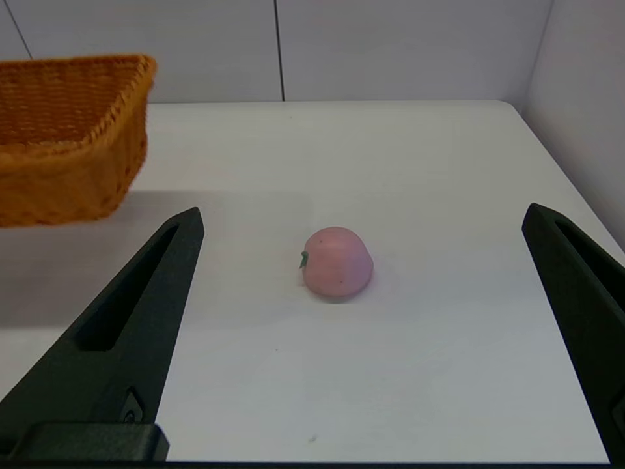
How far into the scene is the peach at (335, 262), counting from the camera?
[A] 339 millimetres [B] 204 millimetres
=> [A] 339 millimetres
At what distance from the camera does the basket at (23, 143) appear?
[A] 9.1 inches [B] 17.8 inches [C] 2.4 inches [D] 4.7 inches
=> [B] 17.8 inches
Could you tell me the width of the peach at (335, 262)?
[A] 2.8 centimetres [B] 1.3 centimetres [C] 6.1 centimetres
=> [C] 6.1 centimetres
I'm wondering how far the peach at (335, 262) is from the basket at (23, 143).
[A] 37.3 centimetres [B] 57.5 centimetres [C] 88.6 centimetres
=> [A] 37.3 centimetres
